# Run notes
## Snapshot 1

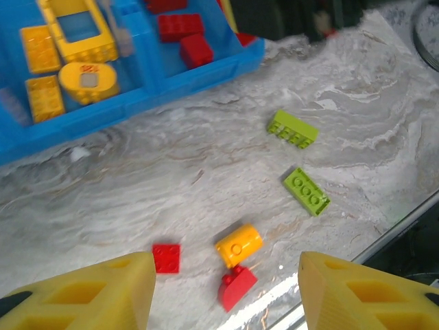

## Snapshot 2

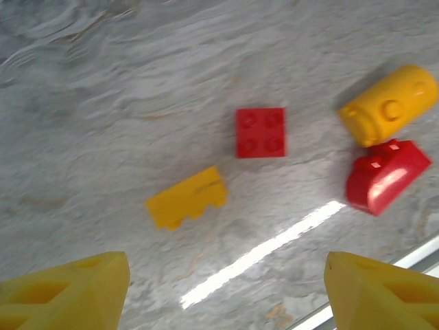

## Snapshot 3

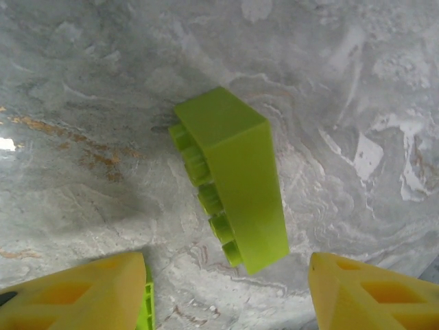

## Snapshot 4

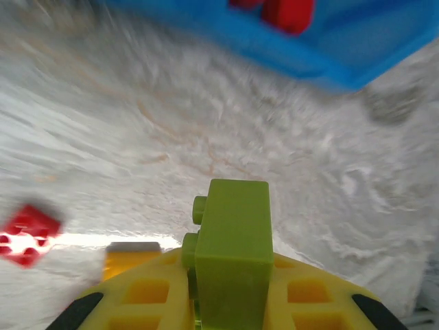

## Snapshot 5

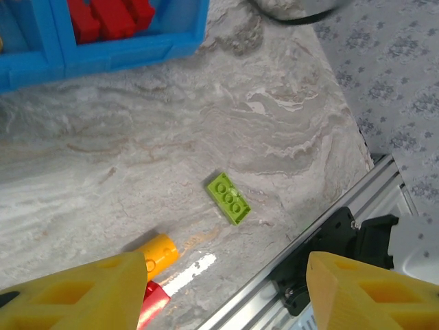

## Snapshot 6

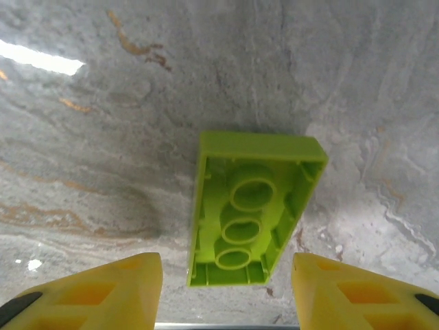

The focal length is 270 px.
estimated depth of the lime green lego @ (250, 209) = 77 mm
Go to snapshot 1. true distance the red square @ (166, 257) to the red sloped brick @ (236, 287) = 82 mm
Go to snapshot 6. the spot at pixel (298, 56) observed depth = 63 mm
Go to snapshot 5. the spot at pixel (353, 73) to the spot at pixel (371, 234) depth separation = 261 mm
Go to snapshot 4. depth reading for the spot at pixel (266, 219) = 77 mm
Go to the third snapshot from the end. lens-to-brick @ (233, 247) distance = 69 mm
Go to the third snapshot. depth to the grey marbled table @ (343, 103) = 121 mm
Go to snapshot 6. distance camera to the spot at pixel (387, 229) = 116 mm
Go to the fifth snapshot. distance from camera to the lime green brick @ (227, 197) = 346 mm
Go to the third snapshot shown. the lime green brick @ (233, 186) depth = 76 mm
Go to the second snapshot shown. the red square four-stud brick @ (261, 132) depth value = 172 mm
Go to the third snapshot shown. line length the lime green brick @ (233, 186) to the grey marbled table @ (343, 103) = 76 mm
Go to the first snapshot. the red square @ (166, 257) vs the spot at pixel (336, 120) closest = the red square @ (166, 257)
